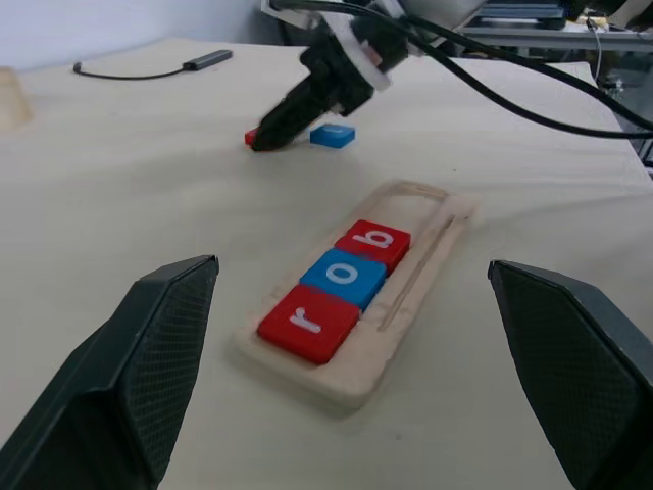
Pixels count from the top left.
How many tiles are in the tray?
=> Three tiles
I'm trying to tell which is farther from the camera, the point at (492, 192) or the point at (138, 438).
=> The point at (492, 192).
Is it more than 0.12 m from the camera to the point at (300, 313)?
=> Yes.
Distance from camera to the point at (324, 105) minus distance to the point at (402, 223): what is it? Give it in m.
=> 0.055 m.
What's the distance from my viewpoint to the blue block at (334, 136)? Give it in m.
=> 0.359 m.
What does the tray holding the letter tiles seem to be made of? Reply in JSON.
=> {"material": "wood"}
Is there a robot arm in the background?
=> Yes, a robot arm is reaching in at the top of the photo.
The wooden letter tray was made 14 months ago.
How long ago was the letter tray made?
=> The letter tray was made 14 months ago.
